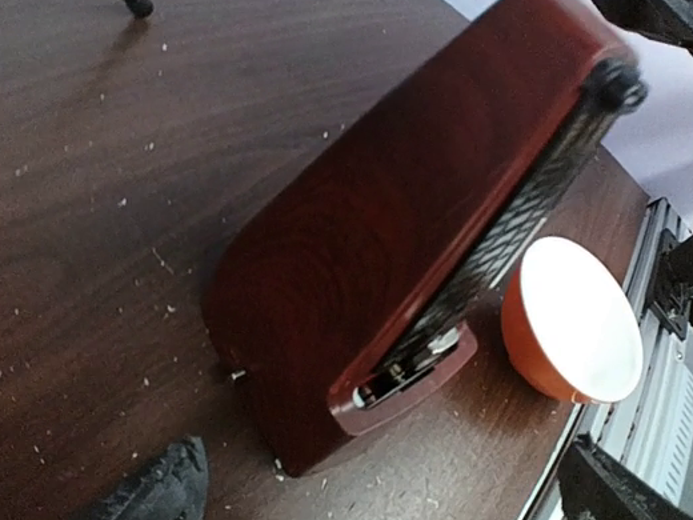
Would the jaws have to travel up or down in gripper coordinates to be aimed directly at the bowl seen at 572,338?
down
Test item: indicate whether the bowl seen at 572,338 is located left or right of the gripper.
right
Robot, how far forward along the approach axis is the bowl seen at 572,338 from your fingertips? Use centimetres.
18.0
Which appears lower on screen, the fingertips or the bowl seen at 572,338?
the fingertips
